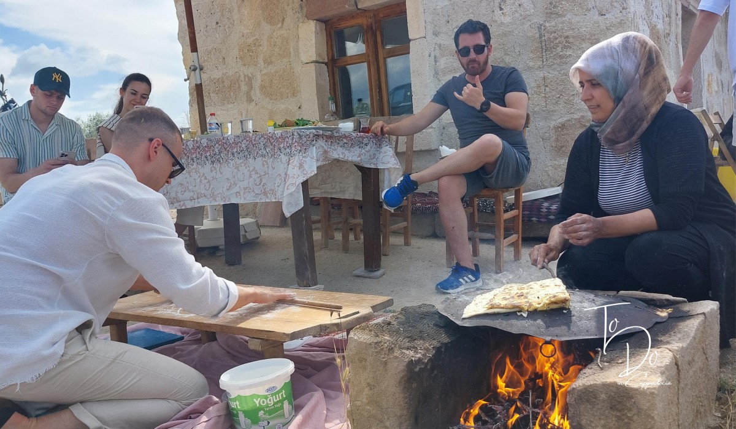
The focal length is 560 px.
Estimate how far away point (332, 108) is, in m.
5.68
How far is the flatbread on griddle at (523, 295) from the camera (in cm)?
167.5
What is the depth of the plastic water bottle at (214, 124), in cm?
413.3
